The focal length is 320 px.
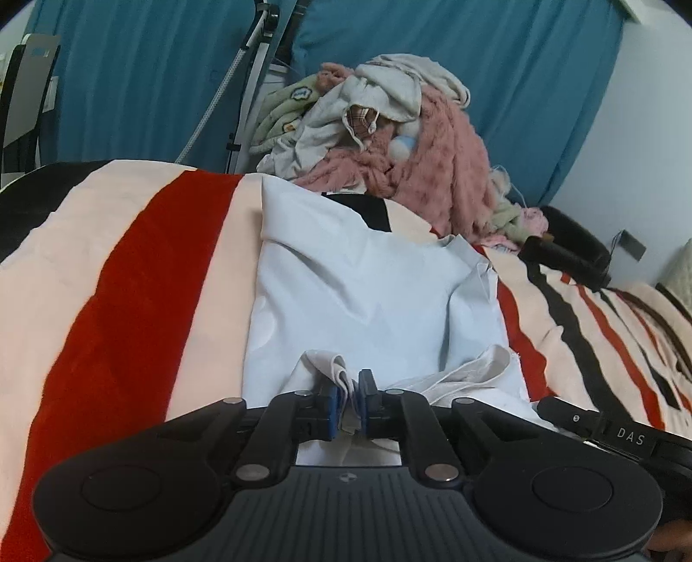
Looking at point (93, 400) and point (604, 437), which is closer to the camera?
point (93, 400)

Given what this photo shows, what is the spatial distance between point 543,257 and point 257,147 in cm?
113.9

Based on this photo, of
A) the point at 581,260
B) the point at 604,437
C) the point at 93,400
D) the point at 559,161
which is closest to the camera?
the point at 93,400

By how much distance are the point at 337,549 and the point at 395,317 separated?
0.664ft

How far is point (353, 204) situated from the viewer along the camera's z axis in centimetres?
42.2

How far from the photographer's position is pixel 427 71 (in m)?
0.922

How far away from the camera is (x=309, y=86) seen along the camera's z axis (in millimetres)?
951

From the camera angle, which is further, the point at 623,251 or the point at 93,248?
the point at 623,251

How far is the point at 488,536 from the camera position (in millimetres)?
43

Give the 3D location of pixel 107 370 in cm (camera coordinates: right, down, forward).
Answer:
(-14.6, 4.0, 15.3)

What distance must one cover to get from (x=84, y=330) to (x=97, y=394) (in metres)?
0.053

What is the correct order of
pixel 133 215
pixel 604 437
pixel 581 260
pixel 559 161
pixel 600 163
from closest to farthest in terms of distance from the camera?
pixel 604 437, pixel 133 215, pixel 581 260, pixel 600 163, pixel 559 161

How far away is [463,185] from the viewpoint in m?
0.938

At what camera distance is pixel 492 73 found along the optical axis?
1.190m

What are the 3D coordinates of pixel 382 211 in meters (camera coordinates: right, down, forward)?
(0.047, -0.126, 0.430)

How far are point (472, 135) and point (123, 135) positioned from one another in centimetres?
138.6

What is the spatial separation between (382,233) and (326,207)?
63mm

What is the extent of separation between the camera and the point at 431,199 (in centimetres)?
89.5

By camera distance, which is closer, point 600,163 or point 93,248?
point 93,248

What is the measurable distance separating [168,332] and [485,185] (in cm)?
112.2

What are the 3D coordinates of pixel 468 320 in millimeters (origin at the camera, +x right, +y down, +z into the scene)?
(102, 14, 264)

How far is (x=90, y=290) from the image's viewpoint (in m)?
0.186

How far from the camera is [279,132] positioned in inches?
40.07
